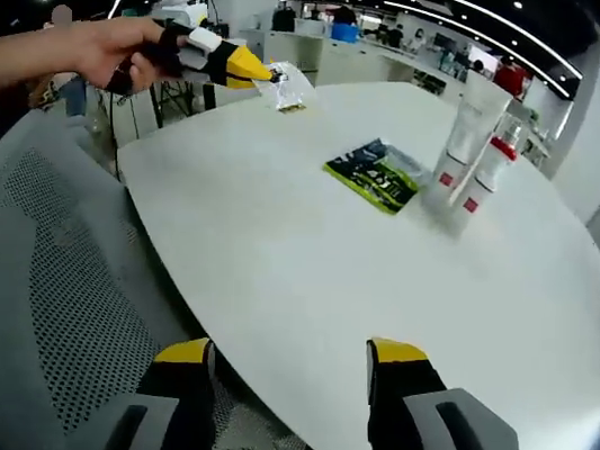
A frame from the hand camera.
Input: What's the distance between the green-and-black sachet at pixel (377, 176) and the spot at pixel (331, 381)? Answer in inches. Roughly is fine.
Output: ~10 in
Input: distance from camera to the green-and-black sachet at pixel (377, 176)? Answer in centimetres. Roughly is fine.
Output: Roughly 30 cm.
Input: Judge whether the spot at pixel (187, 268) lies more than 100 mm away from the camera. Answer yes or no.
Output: Yes
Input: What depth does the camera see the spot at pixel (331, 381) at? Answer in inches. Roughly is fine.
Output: The spot at pixel (331, 381) sits about 6 in away.
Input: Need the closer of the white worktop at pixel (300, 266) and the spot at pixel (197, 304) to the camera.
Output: Should be the spot at pixel (197, 304).
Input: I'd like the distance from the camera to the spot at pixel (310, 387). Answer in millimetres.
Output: About 140 mm from the camera.
